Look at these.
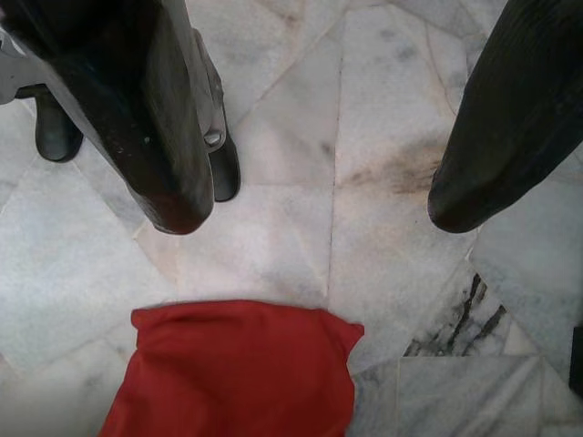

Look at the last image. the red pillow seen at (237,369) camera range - 51.1 cm.
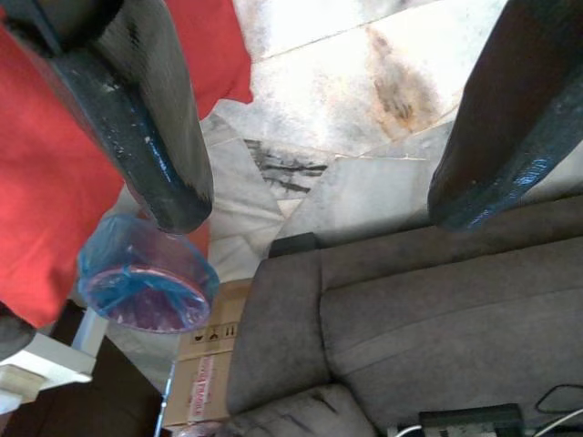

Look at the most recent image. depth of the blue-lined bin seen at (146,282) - 81.7 cm.
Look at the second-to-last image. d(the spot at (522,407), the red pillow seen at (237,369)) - 57.9 cm.
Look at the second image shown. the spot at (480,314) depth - 68.3 cm.
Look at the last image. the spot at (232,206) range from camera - 96.1 cm.
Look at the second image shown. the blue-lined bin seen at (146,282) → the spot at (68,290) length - 45.5 cm.
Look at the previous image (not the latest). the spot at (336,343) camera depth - 59.7 cm.
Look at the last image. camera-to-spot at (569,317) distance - 64.3 cm.
